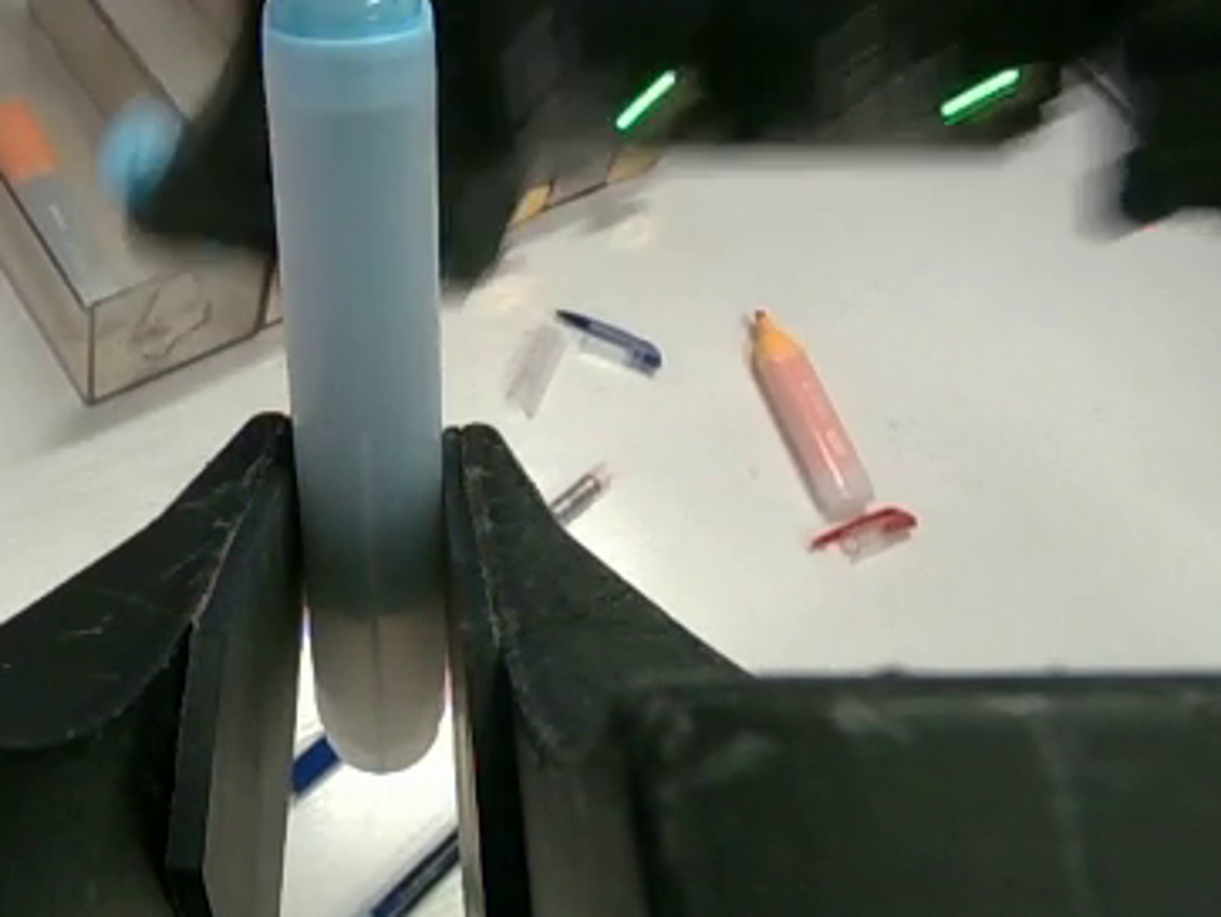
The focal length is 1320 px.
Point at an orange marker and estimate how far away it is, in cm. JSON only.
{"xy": [804, 412], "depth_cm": 57.7}
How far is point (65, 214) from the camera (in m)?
0.550
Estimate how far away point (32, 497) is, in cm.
48.2
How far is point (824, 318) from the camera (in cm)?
62.4
